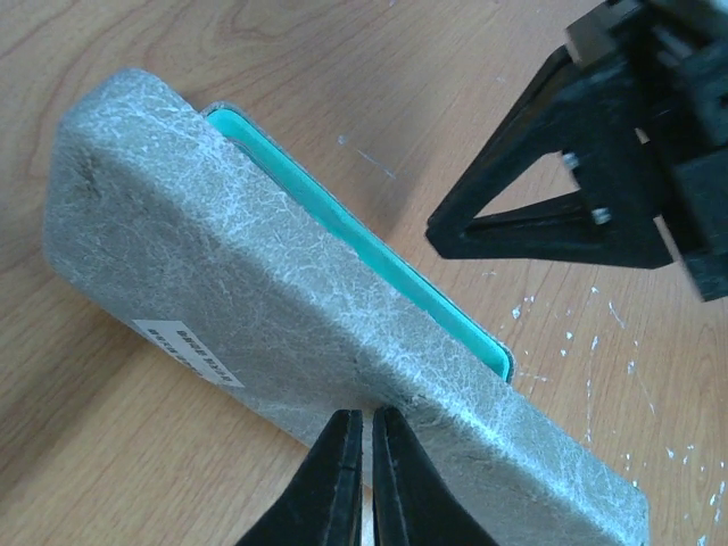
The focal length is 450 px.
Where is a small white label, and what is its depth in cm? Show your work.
Position in the image: (171, 336)
Edge pixels: (151, 320), (241, 387)
Apparent size = √((241 - 151)² + (387 - 320)²) = 112 px
Actual size ≈ 2.9 cm
Distance = focal length × actual size / apparent size = 450 × 2.9 / 112 = 11.7 cm
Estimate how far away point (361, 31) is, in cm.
22.3
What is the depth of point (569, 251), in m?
0.150
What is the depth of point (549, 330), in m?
0.242
